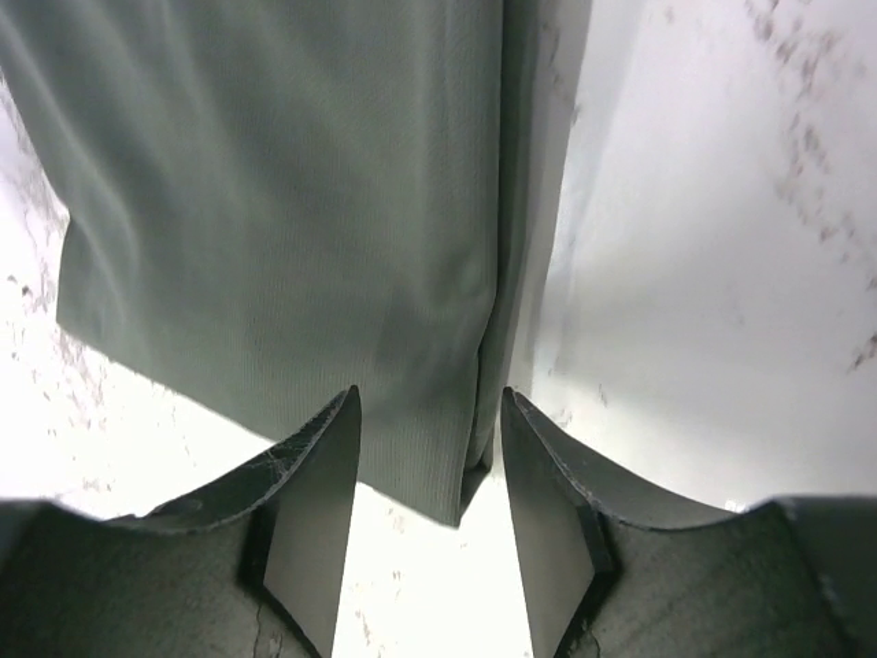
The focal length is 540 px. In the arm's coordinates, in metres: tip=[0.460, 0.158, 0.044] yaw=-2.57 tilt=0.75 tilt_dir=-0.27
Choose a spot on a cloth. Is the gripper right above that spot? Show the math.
Cloth: at (410, 276)
Where the gripper would land: (458, 382)
Gap right in the picture ≈ -0.018 m
Gap up in the picture ≈ 0.031 m
Picture right, in the arm's axes = (cos(yaw), sin(yaw)) = (cos(-2.57), sin(-2.57)) = (-0.841, -0.541)
Picture up, in the arm's axes = (-sin(yaw), cos(yaw)) = (0.541, -0.841)
Move = gap right × picture right + gap up × picture up = -0.018 × (-0.841, -0.541) + 0.031 × (0.541, -0.841) = (0.032, -0.016) m
Goal = tip + move = (0.460, 0.158) + (0.032, -0.016) = (0.492, 0.142) m
Distance to move = √(0.032² + (-0.016)²) = 0.036 m
Lined up (within 0.02 m)? 0.036 ≥ 0.02, so no
